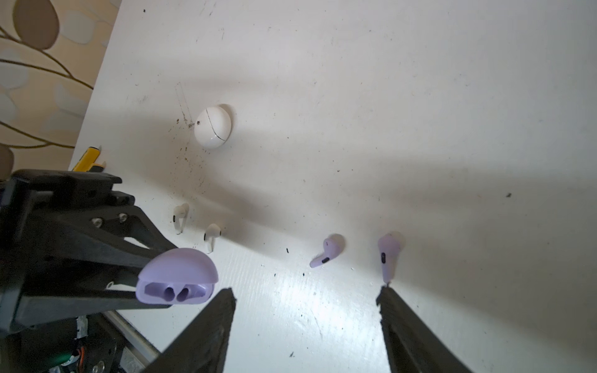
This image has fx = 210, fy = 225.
If the robot picked up the lavender earbud, which horizontal direction would it need to carry it to reach the closed white case at 212,126?
[A] left [B] right
-> [A] left
Does the closed white case at 212,126 come in narrower than 9 centimetres?
[A] Yes [B] No
-> [A] Yes
If someone slid the closed white case at 212,126 over to the lavender earbud, would it travel up or down in the frame?
[A] down [B] up
-> [A] down
hey, quick one: if someone slid the closed white case at 212,126 over to the lavender earbud, would it be getting closer to the camera or farther from it?
[A] farther [B] closer
-> [B] closer
